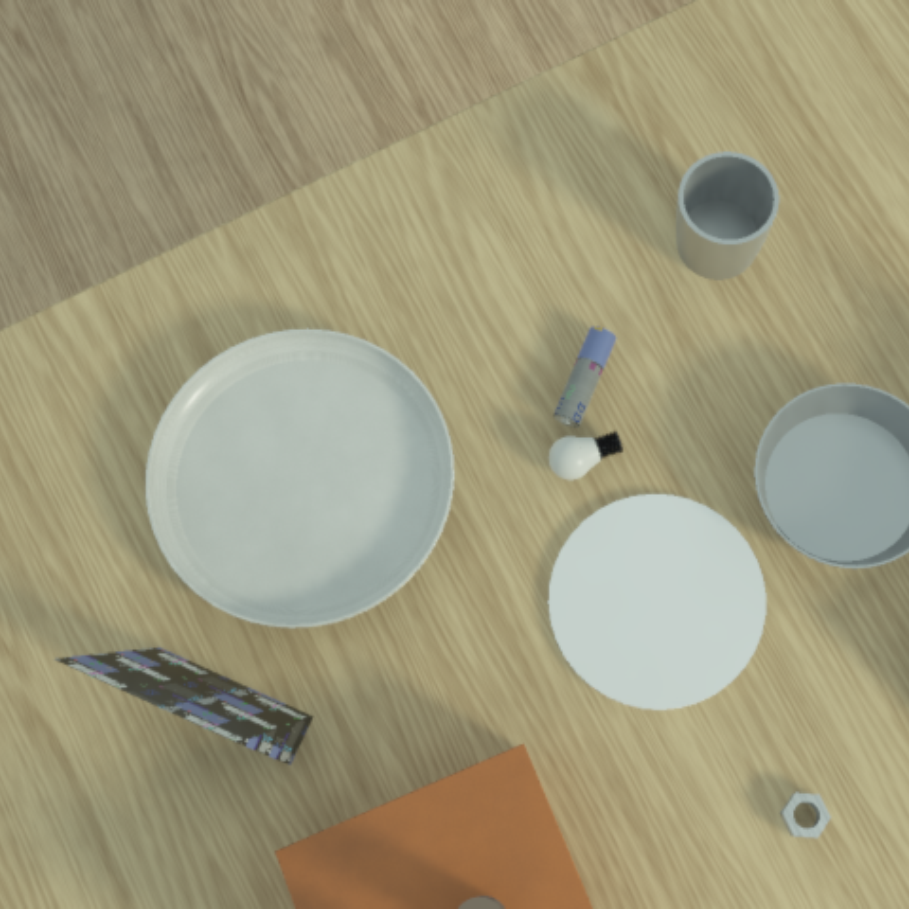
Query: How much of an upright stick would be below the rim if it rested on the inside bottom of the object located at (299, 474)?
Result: 0.5 inches
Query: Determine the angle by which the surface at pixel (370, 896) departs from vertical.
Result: 90 degrees
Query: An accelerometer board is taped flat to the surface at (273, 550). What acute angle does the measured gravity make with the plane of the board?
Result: 90 degrees
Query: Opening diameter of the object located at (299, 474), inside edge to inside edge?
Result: 5.7 inches
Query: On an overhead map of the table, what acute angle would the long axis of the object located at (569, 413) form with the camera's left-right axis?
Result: 67 degrees
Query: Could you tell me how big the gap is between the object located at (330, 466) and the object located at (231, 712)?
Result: 1.1 inches
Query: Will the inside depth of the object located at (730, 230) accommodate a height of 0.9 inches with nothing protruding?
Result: yes
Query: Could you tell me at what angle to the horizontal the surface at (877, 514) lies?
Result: 0 degrees
